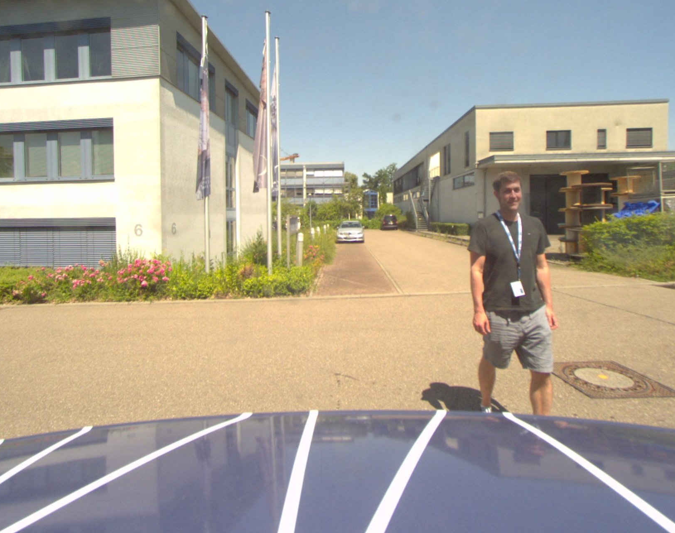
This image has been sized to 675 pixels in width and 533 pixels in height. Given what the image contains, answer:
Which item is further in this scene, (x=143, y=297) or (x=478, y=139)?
(x=478, y=139)

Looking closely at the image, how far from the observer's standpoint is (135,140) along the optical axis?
11.1m

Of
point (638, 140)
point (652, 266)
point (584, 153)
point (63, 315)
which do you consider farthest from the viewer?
point (638, 140)

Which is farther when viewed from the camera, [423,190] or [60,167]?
[423,190]

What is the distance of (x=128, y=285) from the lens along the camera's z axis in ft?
26.1

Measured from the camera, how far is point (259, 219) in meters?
22.5

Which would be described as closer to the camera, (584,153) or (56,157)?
(56,157)

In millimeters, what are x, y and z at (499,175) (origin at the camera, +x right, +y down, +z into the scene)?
(11197, -6437, 26560)

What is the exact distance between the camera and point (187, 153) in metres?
13.1

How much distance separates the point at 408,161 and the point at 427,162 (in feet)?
41.6

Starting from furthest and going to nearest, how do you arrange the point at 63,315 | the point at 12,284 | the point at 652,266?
the point at 652,266 > the point at 12,284 > the point at 63,315

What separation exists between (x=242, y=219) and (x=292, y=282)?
11.9 m

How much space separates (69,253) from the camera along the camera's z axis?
39.2 ft

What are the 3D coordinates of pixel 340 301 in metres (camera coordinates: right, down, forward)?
(0.02, 0.71, 8.09)

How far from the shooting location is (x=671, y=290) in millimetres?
8406

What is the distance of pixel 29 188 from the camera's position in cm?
1163

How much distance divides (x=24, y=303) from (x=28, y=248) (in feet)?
18.3

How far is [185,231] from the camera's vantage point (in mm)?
13137

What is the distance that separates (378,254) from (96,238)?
11.1 metres

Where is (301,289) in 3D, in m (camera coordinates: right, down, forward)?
(-0.83, 0.46, 8.31)

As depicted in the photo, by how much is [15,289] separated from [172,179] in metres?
5.42

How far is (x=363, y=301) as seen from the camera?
315 inches

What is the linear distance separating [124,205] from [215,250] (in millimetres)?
4865
